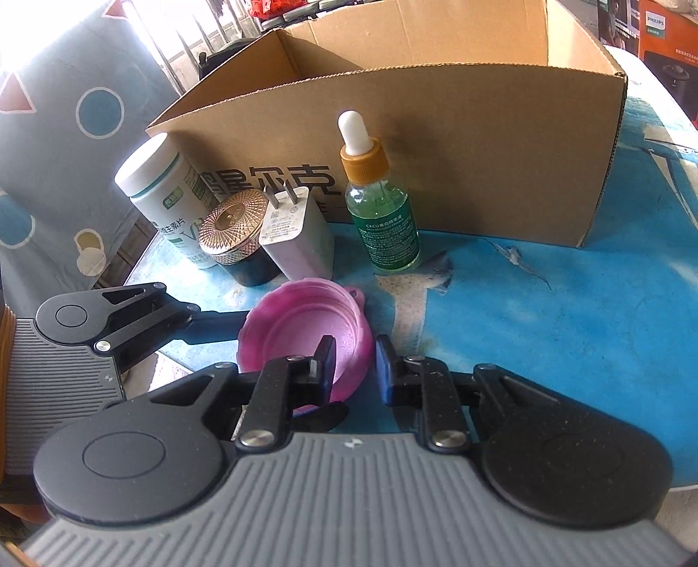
Determine whether the pink lid at 306,332 is located at a distance greater than 7 centimeters from the camera. Answer in JSON. Answer: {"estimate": true}
In terms of depth, which comes first from the camera: pixel 162,135 or the blue counter at 545,327? Answer in JSON. Answer: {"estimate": "blue counter at 545,327"}
Could you estimate how far pixel 430,410 is from the camera? Use centimetres. Answer in JSON. Answer: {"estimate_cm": 6.6}
Could you estimate how far pixel 465,202 is from the camera? Use centimetres. Answer in JSON. Answer: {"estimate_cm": 17.5}
Tell me which of pixel 381,18 and pixel 614,398 sits nearer to the lens. Answer in JSON. Answer: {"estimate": "pixel 614,398"}
Determine the distance from the blue counter at 545,327 to the pink lid at 306,332. Use centimetres. Answer in JSON. Answer: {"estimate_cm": 12.8}
Camera distance of pixel 346,283? Use centimetres. Answer in JSON. Answer: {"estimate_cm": 20.6}
How much distance separates the camera from pixel 545,208? Use centimetres. Answer in JSON. Answer: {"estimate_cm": 15.5}
